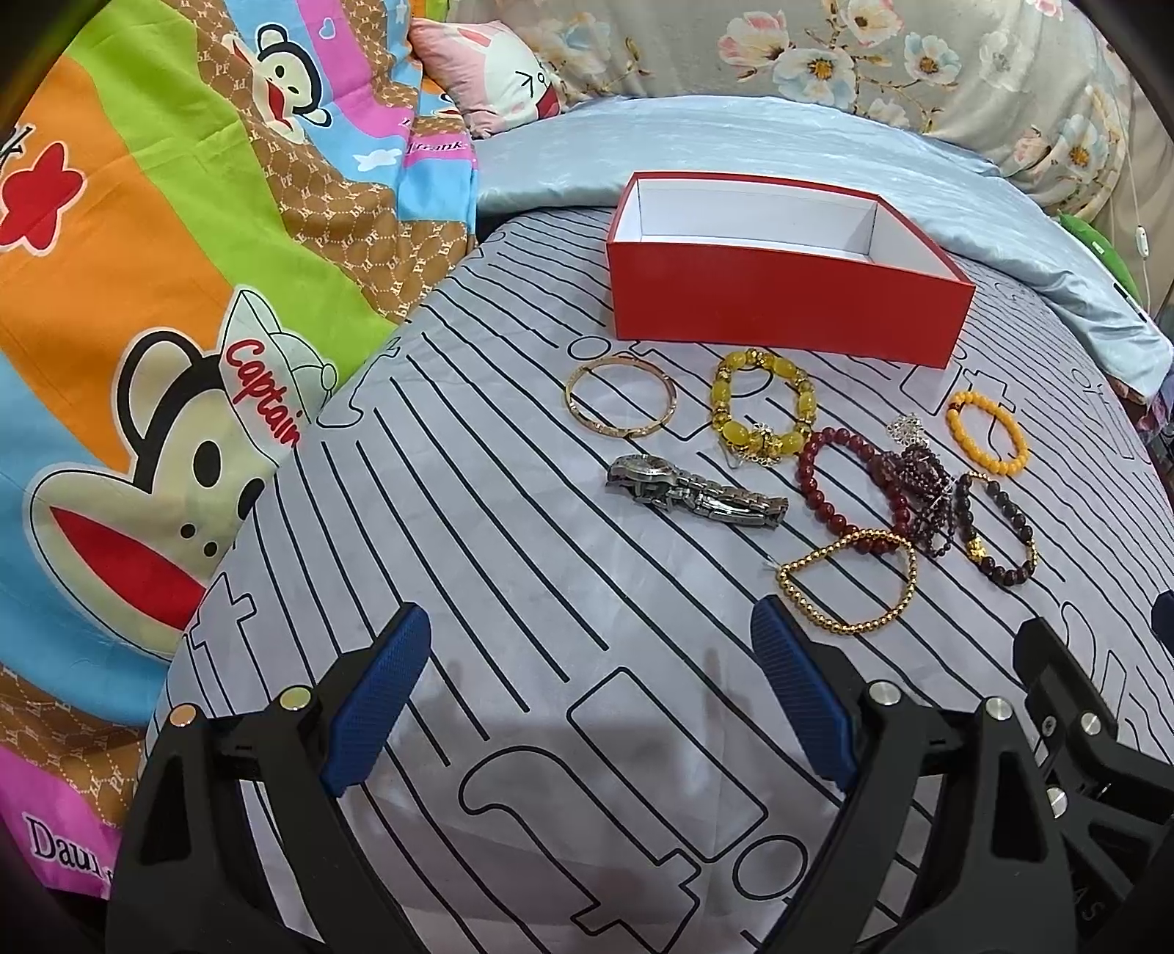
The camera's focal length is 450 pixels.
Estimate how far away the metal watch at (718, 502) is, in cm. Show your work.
Physical size ~ 7.8 cm
Endpoints: (609, 466), (779, 522)
Apparent size = sqrt((779 - 609)**2 + (522 - 466)**2) = 179 px
Distance from the camera = focal length * physical size / apparent size = 450 * 7.8 / 179 = 19.6 cm
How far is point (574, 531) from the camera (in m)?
0.191
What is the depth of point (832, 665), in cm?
7.7
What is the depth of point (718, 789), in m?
0.119
